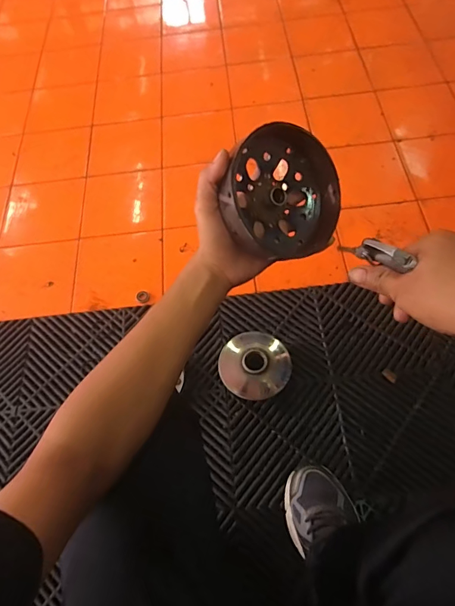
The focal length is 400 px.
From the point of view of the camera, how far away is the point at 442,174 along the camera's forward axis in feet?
3.09

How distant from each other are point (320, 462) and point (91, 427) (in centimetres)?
47.1

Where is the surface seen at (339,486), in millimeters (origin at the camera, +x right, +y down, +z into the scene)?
(176, 289, 636)

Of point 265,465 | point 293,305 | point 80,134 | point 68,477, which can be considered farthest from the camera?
point 80,134

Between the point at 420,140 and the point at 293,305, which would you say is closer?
the point at 293,305

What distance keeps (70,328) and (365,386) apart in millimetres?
602

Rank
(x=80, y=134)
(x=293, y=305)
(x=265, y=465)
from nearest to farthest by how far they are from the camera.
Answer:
1. (x=265, y=465)
2. (x=293, y=305)
3. (x=80, y=134)

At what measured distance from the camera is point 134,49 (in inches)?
48.52

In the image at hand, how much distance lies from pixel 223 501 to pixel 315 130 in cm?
89.0

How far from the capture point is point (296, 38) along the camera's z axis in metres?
1.20

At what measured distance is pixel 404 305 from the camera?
289 millimetres

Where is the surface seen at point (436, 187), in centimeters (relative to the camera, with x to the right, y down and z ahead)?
(48.4, -26.9, 93.4)

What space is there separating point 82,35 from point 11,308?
0.95 meters

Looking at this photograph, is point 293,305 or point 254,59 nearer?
point 293,305

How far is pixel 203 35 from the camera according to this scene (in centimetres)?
123.1

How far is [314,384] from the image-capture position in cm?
75.0

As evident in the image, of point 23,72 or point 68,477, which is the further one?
point 23,72

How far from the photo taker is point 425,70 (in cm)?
108.8

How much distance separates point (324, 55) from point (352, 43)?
89 mm

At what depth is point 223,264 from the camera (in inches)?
16.18

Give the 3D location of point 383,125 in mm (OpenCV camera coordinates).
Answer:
(397, -451, 1026)

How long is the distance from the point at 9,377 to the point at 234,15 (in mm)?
1231

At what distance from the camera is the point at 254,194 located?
1.391 feet
